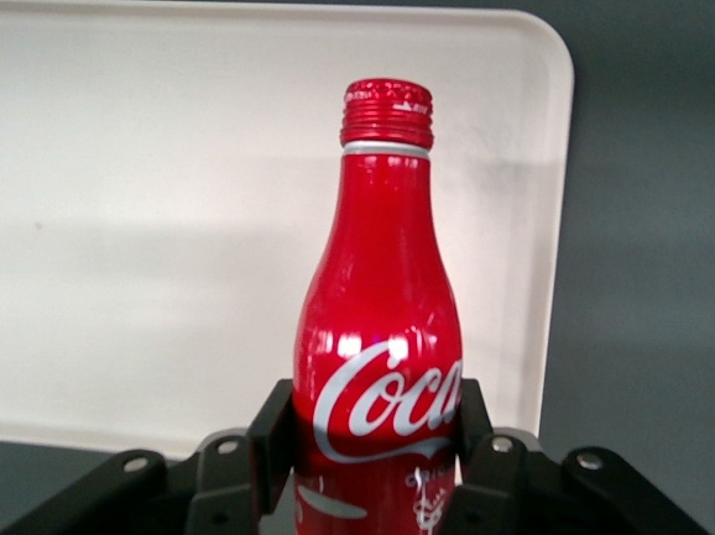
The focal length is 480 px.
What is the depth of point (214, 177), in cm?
27.5
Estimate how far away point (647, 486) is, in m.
0.09
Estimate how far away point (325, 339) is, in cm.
12.0
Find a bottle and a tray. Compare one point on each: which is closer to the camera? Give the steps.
Bottle: at (377, 346), depth ≈ 11.6 cm
Tray: at (171, 151), depth ≈ 27.4 cm
Compare the depths: 11.6 < 27.4
Closer: bottle
